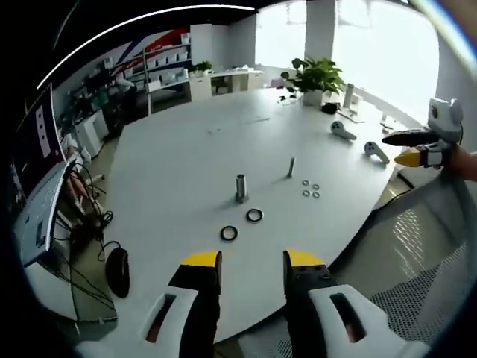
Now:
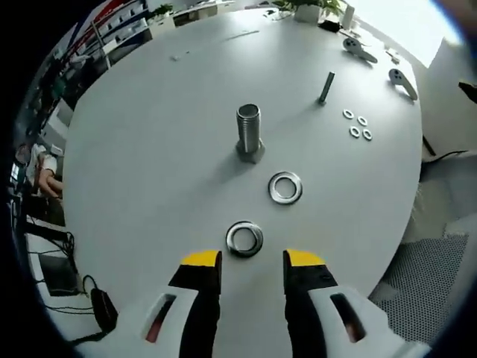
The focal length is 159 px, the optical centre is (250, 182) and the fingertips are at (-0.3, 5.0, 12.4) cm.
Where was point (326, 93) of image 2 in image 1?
[291, 171]
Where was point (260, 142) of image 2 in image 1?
[246, 193]
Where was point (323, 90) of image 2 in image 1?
[289, 169]
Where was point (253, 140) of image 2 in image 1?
[242, 191]
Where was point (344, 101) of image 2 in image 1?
[308, 172]
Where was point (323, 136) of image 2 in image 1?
[284, 193]
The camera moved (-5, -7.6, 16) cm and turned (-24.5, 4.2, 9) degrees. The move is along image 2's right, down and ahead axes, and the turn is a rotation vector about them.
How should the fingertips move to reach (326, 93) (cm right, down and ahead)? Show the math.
Match in image 1: (291, 171)
Lens distortion: too large to triangulate
Depth ≈ 18.0 cm
Right of the camera ≈ 10.7 cm
Down from the camera ≈ -12.5 cm
From the fingertips = (right, down, depth) - fingertips = (10.7, -12.5, 18.0) - (-0.3, 5.0, 12.4) = (11.0, -17.5, 5.6) cm
If I closed now, would that point be between the fingertips? no
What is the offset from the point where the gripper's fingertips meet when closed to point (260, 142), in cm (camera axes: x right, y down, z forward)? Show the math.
Match in image 1: (246, 193)
Lens distortion: small
Without the rotation = (246, 193) rotated by (24.5, -4.2, -9) degrees = (230, 124)
Disparity in x = 230 - 260 = -30 px
Pixels from centre = 230 - 250 = -20 px
Depth = (focal length · move right - pixels from centre · move ahead) / disparity = (159 · (-5) - (-20) · 16) / (-30) = (-795 - (-320)) / (-30) = -475 / (-30) = 15.8 cm
Right of the camera = (x - centre x) · depth / focal length = (260 - 250) · 15.8 / 159 = 1.0 cm
Down from the camera = (y - centre y) · depth / focal length = (142 - 182) · 15.8 / 159 = -4.0 cm
From the fingertips = (right, down, depth) - fingertips = (1.0, -4.0, 15.8) - (-0.3, 5.0, 12.4) = (1.3, -9.0, 3.4) cm
If I closed now, would that point be between the fingertips? no
